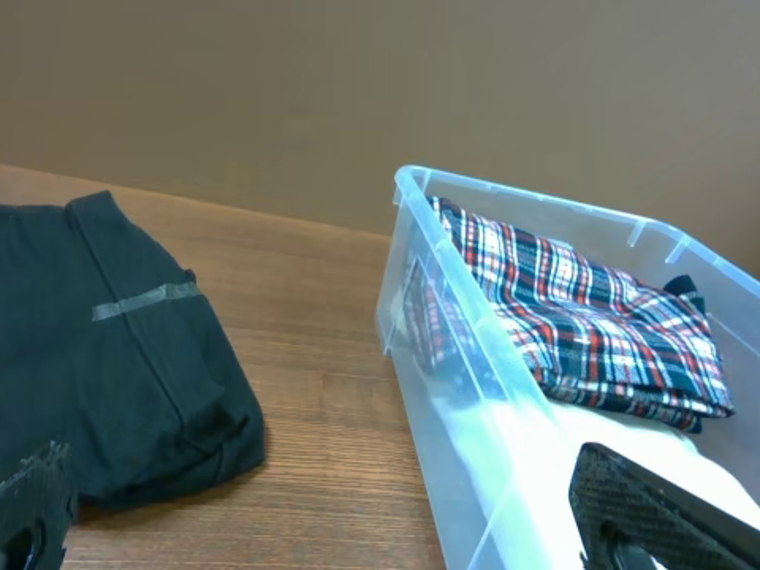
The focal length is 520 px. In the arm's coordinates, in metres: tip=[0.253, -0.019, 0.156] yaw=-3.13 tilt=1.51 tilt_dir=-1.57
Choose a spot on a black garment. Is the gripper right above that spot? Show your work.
Black garment: pixel (38, 366)
Where the gripper would land: below the image
Error right in the image ≈ -0.128 m
Error up in the image ≈ 0.151 m
Image right, in the arm's axes = (cos(yaw), sin(yaw)) = (cos(-3.13), sin(-3.13)) = (-1.000, -0.012)
Image up, in the arm's axes = (-sin(yaw), cos(yaw)) = (0.012, -1.000)
Move = error right * image right + error up * image up = -0.128 * (-1.000, -0.012) + 0.151 * (0.012, -1.000) = (0.130, -0.149) m
Target = tip + move = (0.253, -0.019) + (0.130, -0.149) = (0.383, -0.168) m
Length of the move = sqrt(0.130^2 + (-0.149)^2) = 0.198 m
Lined up (within 0.02 m)? 0.198 >= 0.02, so no
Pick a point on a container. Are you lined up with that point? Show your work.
Container: pixel (504, 521)
Where the gripper would land: below the image
Error right in the image ≈ 0.099 m
Error up in the image ≈ 0.070 m
Image right, in the arm's axes = (cos(yaw), sin(yaw)) = (cos(-3.13), sin(-3.13)) = (-1.000, -0.012)
Image up, in the arm's axes = (-sin(yaw), cos(yaw)) = (0.012, -1.000)
Move = error right * image right + error up * image up = 0.099 * (-1.000, -0.012) + 0.070 * (0.012, -1.000) = (-0.098, -0.071) m
Target = tip + move = (0.253, -0.019) + (-0.098, -0.071) = (0.155, -0.090) m
Length of the move = sqrt((-0.098)^2 + (-0.071)^2) = 0.121 m
Lined up (within 0.02 m)? 0.121 >= 0.02, so no
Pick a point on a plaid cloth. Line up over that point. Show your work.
Plaid cloth: pixel (613, 339)
Where the gripper would land: below the image
Error right in the image ≈ 0.218 m
Error up in the image ≈ 0.217 m
Image right, in the arm's axes = (cos(yaw), sin(yaw)) = (cos(-3.13), sin(-3.13)) = (-1.000, -0.012)
Image up, in the arm's axes = (-sin(yaw), cos(yaw)) = (0.012, -1.000)
Move = error right * image right + error up * image up = 0.218 * (-1.000, -0.012) + 0.217 * (0.012, -1.000) = (-0.215, -0.220) m
Target = tip + move = (0.253, -0.019) + (-0.215, -0.220) = (0.038, -0.239) m
Length of the move = sqrt((-0.215)^2 + (-0.220)^2) = 0.308 m
Lined up before the move (within 0.02 m)? 0.308 >= 0.02, so no
